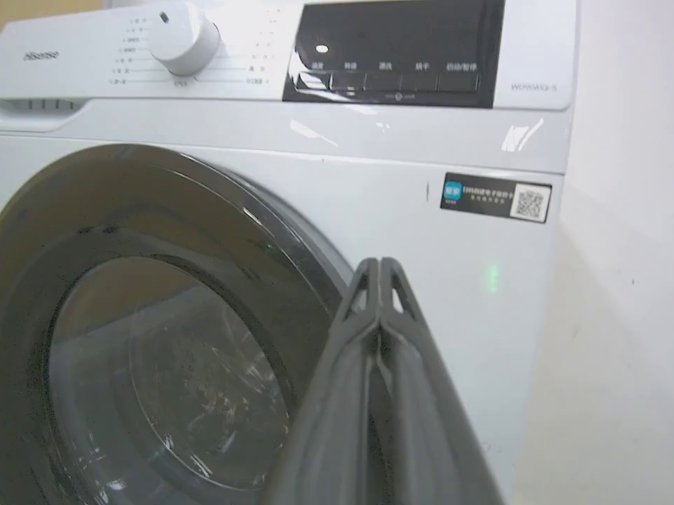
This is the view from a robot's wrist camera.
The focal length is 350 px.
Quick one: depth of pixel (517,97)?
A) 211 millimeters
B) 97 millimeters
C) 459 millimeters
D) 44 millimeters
A
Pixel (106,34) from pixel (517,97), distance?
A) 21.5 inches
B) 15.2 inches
B
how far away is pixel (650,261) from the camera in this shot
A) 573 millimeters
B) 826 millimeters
A
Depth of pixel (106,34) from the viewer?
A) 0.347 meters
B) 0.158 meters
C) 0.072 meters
A
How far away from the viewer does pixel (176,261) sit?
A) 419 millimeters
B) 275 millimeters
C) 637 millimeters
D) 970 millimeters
B
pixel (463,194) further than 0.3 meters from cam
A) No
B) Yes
A
